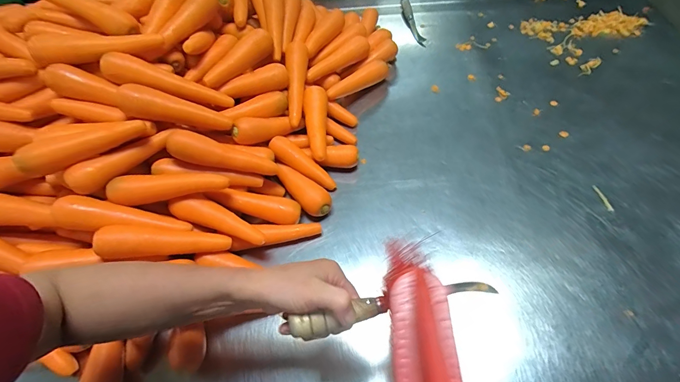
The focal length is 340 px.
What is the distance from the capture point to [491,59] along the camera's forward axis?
2.928 feet

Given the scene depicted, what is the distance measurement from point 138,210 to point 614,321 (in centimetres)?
73.7

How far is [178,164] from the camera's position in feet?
1.969

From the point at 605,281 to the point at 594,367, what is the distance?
0.438 feet

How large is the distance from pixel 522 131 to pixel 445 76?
238 mm

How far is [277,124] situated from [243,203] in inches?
7.02

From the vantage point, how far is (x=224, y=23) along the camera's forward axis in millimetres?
799

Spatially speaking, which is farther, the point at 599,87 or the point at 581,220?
the point at 599,87

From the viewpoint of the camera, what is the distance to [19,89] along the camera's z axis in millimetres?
608

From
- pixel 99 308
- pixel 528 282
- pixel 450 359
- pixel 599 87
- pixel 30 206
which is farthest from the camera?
pixel 599 87

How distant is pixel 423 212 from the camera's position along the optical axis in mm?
607

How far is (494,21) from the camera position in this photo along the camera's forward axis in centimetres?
101.1

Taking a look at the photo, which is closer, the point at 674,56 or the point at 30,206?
the point at 30,206

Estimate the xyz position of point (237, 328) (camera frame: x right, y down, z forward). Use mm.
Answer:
(-157, 211, 522)

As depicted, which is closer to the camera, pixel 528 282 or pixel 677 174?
pixel 528 282

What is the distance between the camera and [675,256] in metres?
0.529

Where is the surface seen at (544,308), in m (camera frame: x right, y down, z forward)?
(0.295, 0.170, 0.488)

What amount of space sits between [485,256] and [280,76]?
1.714 feet

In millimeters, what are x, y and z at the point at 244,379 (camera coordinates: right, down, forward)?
(-136, 269, 485)

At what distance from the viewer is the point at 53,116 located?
24.44 inches

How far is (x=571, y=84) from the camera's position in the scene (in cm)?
80.5

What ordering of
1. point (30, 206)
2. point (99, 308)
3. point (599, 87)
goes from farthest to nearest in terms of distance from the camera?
point (599, 87)
point (30, 206)
point (99, 308)

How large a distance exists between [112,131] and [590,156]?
87.0 cm
